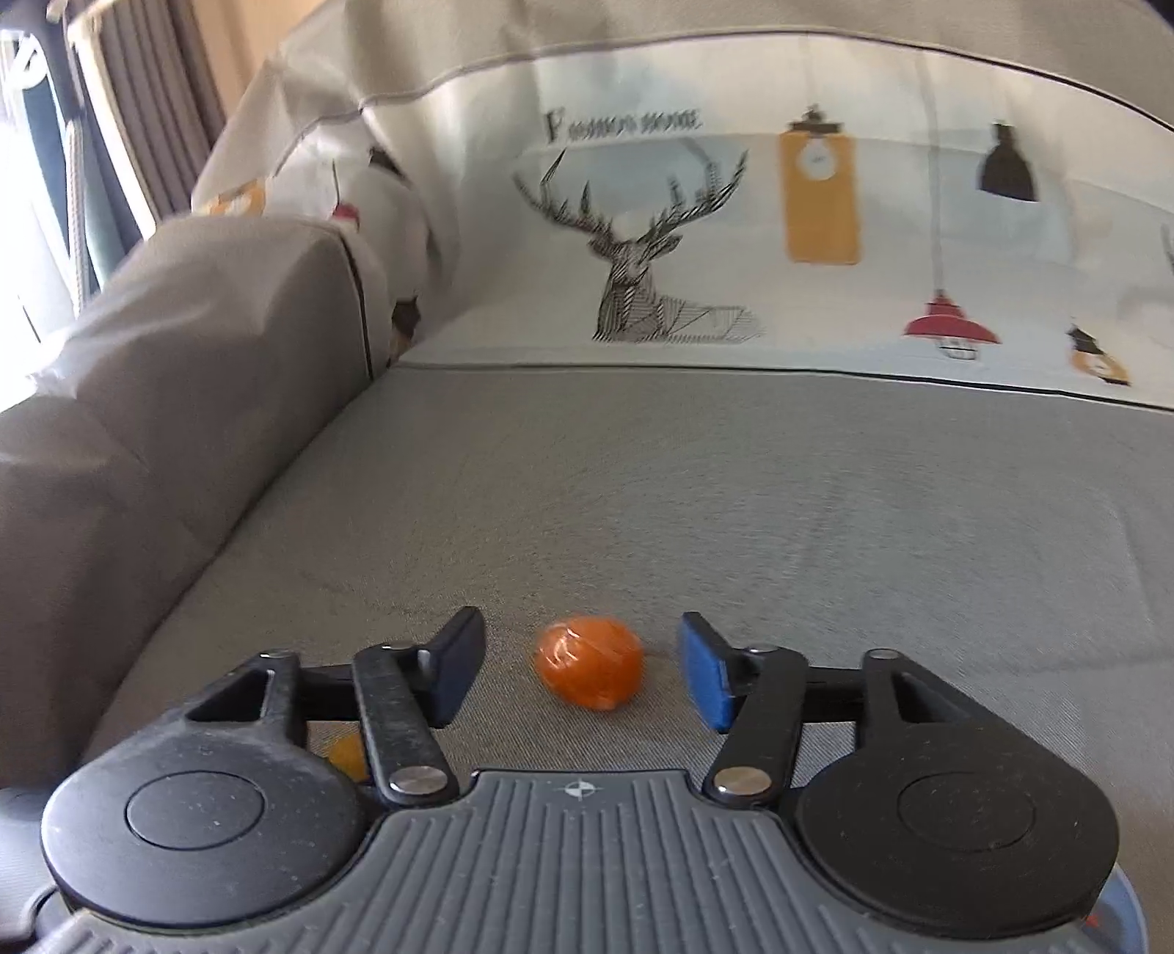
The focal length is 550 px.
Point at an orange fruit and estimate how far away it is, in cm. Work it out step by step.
Position in the image: (588, 660)
Opposite edges: (536, 650), (642, 672)
Size in the image = √((642 - 536)² + (672 - 650)²) = 108 px
Real size ≈ 4.0 cm
Distance = focal length · real size / size in the image = 550 · 4.0 / 108 = 20.4 cm
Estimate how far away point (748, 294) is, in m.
0.39
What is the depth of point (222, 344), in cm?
25.2
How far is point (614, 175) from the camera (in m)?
0.40
